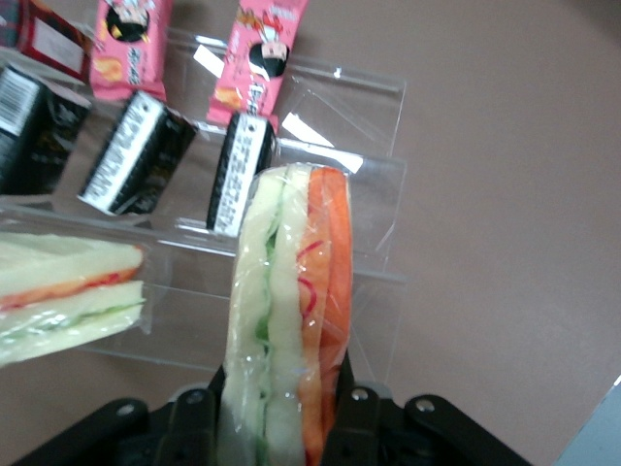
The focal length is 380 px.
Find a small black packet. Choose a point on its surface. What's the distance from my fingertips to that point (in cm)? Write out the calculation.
Where the fingertips would meet: at (291, 362), depth ~ 15.5 cm
Small black packet: at (149, 140), depth ~ 22.3 cm
Forward = object depth - fingertip depth = 22.3 - 15.5 = 6.8 cm
Right of the fingertips ~ -8.9 cm
Down from the fingertips ~ -10.9 cm
Total distance = sqrt(forward**2 + right**2 + down**2) = sqrt(6.8**2 + (-8.9)**2 + (-10.9)**2) = 15.6 cm
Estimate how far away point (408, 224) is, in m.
0.38
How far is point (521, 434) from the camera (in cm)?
40.4
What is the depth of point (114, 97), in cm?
30.4
